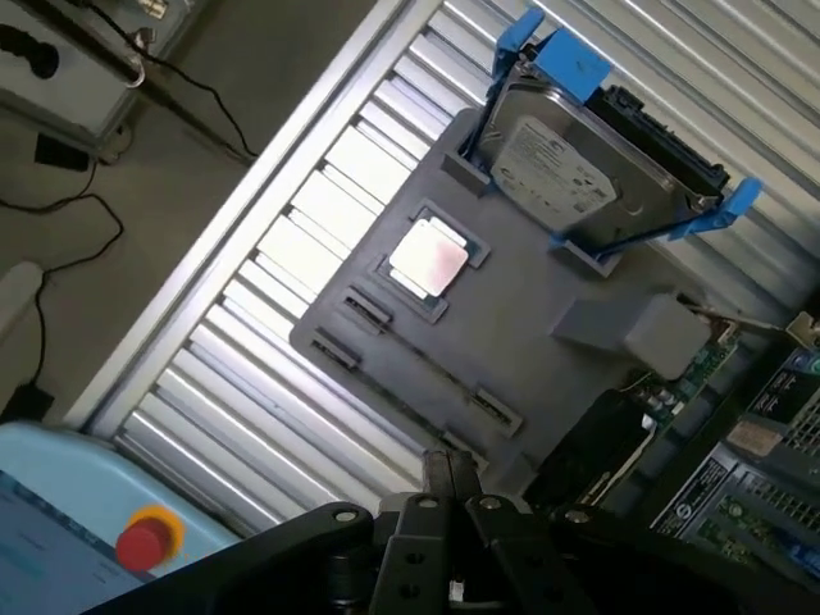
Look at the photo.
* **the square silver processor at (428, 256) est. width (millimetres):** 42
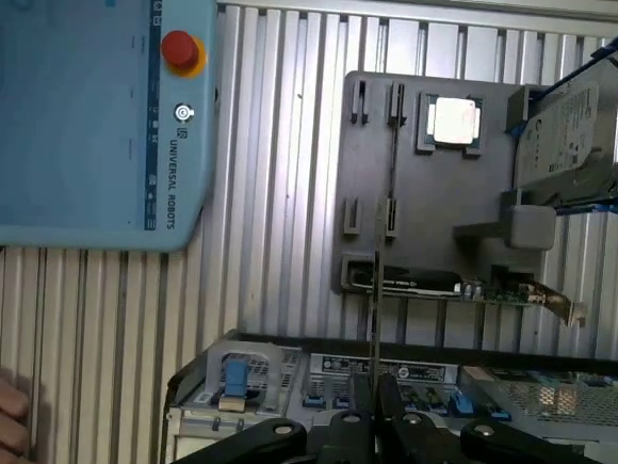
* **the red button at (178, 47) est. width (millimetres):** 30
